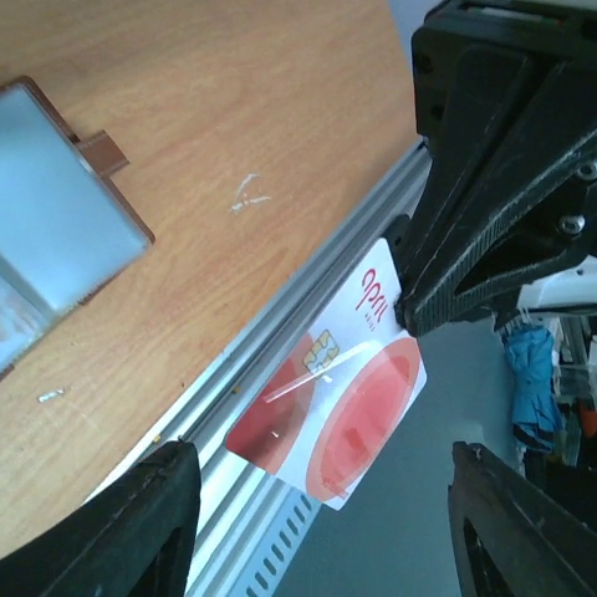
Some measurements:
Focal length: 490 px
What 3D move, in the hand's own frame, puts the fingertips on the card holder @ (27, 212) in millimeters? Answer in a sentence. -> Measured from the fingertips in the gripper frame, the card holder @ (27, 212) lies 142 mm to the left, 7 mm up and 150 mm forward.
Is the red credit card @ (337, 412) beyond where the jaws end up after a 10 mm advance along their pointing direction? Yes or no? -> yes
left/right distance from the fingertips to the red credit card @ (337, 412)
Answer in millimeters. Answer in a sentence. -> The left-right offset of the red credit card @ (337, 412) with respect to the end effector is 3 mm to the right.
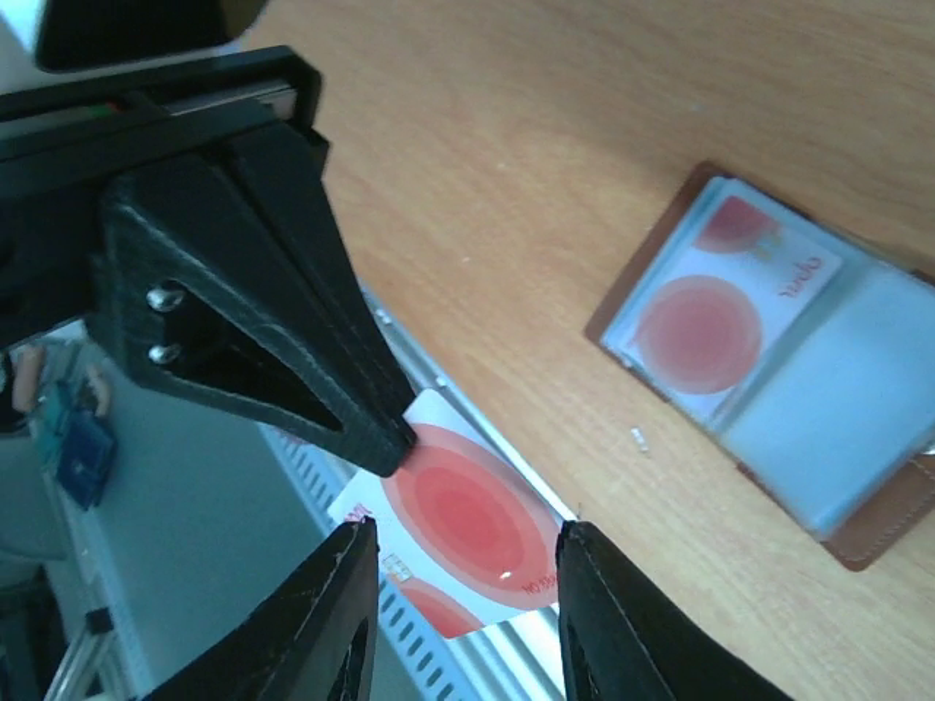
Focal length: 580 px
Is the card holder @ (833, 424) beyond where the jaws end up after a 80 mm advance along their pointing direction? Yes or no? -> yes
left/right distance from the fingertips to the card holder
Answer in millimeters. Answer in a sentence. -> The left-right offset of the card holder with respect to the end effector is 135 mm to the right.
